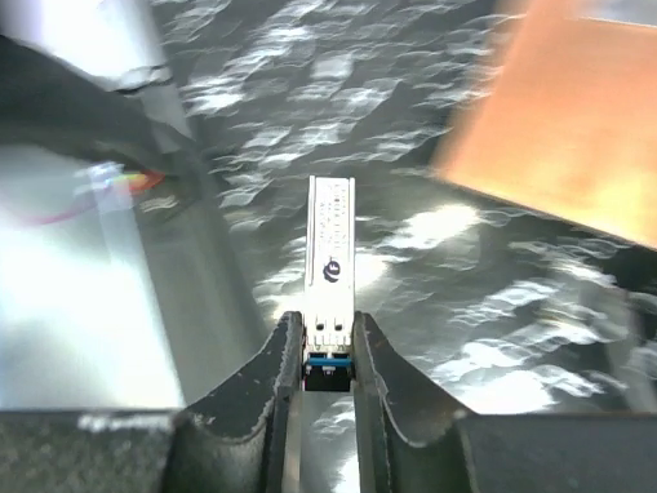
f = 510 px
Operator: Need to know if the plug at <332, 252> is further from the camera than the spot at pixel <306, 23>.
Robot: Nope
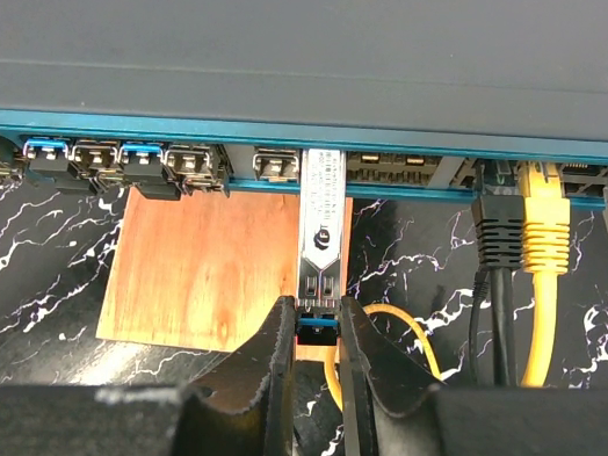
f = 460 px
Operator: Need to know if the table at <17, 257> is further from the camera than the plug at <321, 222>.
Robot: Yep
